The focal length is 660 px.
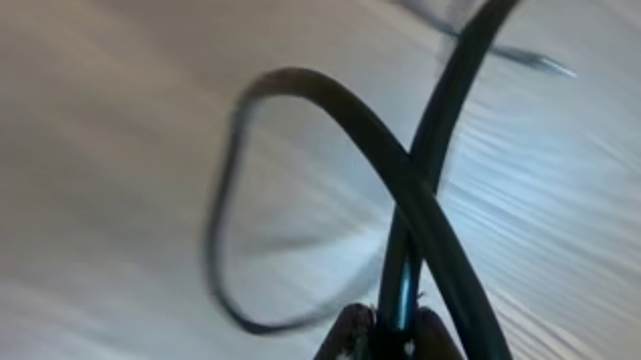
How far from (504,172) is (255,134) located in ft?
0.559

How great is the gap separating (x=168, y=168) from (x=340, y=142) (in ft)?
0.367

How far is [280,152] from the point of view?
441 mm

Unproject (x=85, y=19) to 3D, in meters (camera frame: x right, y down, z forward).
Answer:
(-0.150, -0.104, 0.435)

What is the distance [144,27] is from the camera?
17.13 inches

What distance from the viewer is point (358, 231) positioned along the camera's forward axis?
1.460 feet

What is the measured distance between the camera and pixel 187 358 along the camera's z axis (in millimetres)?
449

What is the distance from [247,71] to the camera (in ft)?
1.436

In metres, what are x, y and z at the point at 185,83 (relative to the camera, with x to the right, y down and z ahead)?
(-0.087, -0.063, 0.438)

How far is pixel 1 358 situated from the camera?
1.466 feet

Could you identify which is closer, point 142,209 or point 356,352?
point 356,352

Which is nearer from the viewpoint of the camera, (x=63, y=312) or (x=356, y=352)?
(x=356, y=352)

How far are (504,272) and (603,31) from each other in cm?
18.4

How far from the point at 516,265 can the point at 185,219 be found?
0.734 ft

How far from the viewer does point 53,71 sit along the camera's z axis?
43.6cm

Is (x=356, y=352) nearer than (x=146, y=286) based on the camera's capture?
Yes

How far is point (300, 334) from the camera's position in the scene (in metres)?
0.449

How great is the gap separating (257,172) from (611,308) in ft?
0.862

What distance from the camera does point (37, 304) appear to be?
445 mm

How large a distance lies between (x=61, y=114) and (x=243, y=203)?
0.419 ft

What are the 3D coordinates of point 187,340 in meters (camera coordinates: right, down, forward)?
(-0.083, 0.102, 0.448)
